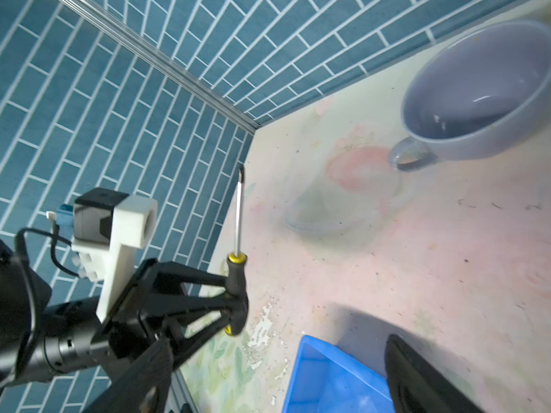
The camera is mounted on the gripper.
If the end effector should aim straight at the handle at (411, 147), what in-plane move is needed (millimetres)? Leave out the unit. Count left and up as positive.
Answer: [-155, 32]
Right or left: which way to slide the gripper toward the screwdriver at (237, 258)?
Answer: left
From this vantage point, how far off is the handle at (411, 147) (millimetres)? Leave out the unit.
Answer: 259
Along the approach direction, how far must the gripper still advance to reach the screwdriver at (237, 258) (millimetres)? Leave out the unit.
Answer: 105
